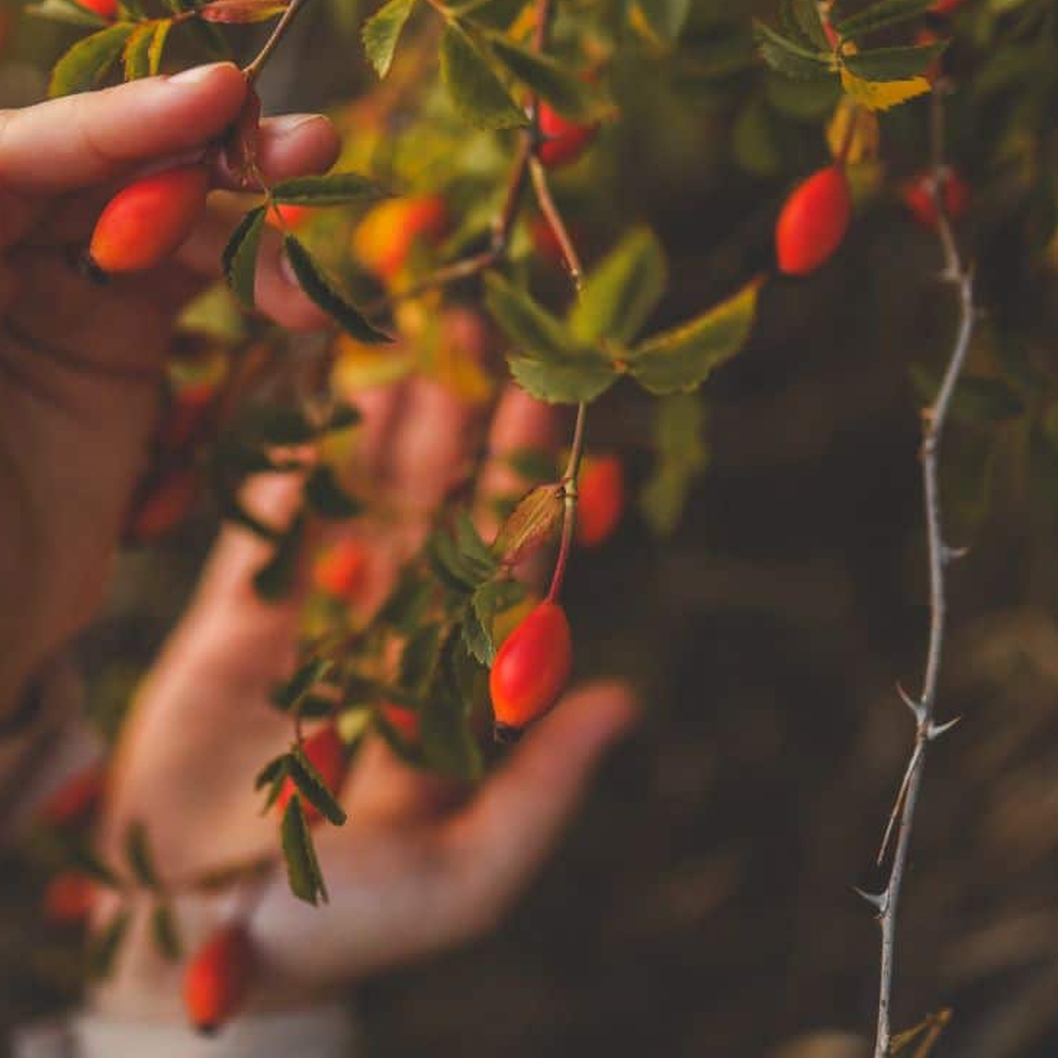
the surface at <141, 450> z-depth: 409 millimetres
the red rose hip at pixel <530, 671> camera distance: 309 millimetres
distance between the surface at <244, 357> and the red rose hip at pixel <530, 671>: 123 millimetres
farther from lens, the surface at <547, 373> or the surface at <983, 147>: the surface at <983, 147>
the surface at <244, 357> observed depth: 400 millimetres
